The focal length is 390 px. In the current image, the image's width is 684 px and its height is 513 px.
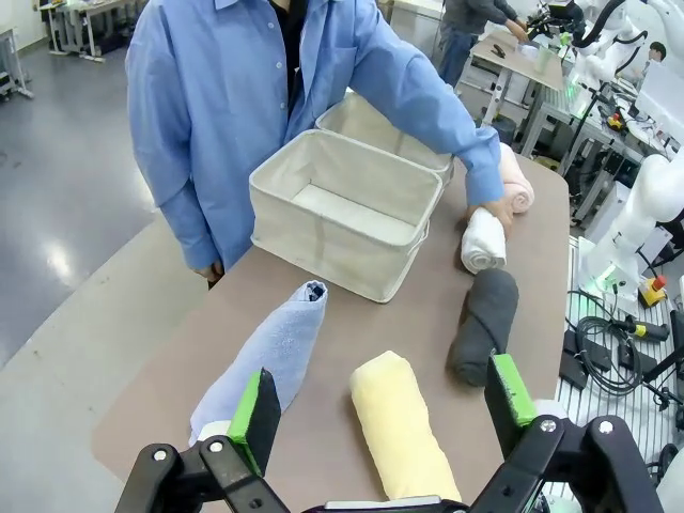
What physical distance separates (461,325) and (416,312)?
0.082 meters

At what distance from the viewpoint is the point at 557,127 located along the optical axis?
264.0 cm

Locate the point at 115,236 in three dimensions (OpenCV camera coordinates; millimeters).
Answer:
(-1169, -127, 1782)

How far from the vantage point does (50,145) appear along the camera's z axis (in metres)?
2.264

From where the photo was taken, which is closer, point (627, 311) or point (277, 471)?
point (277, 471)

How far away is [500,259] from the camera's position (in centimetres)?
65.7

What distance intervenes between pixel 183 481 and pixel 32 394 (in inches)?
66.95

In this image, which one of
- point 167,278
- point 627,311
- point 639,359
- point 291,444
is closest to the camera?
point 291,444

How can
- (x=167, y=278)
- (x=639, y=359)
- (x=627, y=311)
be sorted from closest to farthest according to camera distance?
(x=639, y=359) → (x=627, y=311) → (x=167, y=278)

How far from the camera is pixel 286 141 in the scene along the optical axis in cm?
72.6

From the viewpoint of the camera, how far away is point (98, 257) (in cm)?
168.1

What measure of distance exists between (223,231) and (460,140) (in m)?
0.494

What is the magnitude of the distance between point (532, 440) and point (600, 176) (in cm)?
279.5

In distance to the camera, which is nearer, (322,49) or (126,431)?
(126,431)

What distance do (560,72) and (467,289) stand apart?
7.480 ft

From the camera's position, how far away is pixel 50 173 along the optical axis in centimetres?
206.0

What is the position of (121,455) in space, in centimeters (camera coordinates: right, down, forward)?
(-29.5, 26.2, 41.6)

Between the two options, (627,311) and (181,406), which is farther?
(627,311)

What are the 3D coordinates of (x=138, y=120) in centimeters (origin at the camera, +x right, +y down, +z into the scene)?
(-32.8, -22.9, 54.1)

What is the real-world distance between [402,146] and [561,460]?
2.921 ft

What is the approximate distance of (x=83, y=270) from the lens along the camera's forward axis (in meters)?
1.612

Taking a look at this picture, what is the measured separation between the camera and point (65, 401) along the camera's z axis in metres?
1.184

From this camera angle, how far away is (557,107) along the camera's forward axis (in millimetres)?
2012
